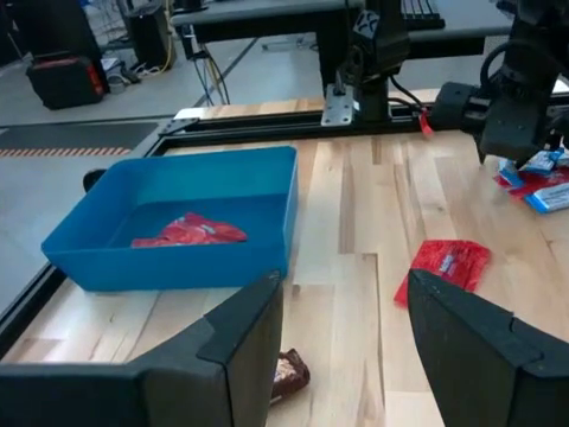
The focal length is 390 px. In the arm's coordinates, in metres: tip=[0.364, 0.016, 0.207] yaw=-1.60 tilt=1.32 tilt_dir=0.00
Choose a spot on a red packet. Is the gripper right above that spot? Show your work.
Red packet: at (454, 259)
Where the gripper would land: below the picture
Error right in the picture: about 0.114 m
Error up in the picture: about 0.217 m
Picture right, in the arm's axes = (cos(yaw), sin(yaw)) = (cos(-1.60), sin(-1.60)) = (-0.029, -1.000)
Picture up, in the arm's axes = (-sin(yaw), cos(yaw)) = (1.000, -0.029)
Move = error right * picture right + error up * picture up = 0.114 * (-0.029, -1.000) + 0.217 * (1.000, -0.029) = (0.214, -0.120) m
New position = tip + move = (0.364, 0.016) + (0.214, -0.120) = (0.578, -0.104) m
Distance to move = sqrt(0.214^2 + (-0.120)^2) = 0.245 m
Lined up (within 0.02 m)? 0.245 >= 0.02, so no
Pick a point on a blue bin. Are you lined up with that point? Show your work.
Blue bin: at (230, 185)
Where the gripper would land: below the picture
Error right in the picture: about -0.142 m
Error up in the picture: about 0.380 m
Picture right, in the arm's axes = (cos(yaw), sin(yaw)) = (cos(-1.60), sin(-1.60)) = (-0.029, -1.000)
Picture up, in the arm's axes = (-sin(yaw), cos(yaw)) = (1.000, -0.029)
Move = error right * picture right + error up * picture up = -0.142 * (-0.029, -1.000) + 0.380 * (1.000, -0.029) = (0.384, 0.131) m
New position = tip + move = (0.364, 0.016) + (0.384, 0.131) = (0.748, 0.147) m
Distance to move = sqrt(0.384^2 + 0.131^2) = 0.406 m
Lined up (within 0.02 m)? 0.406 >= 0.02, so no
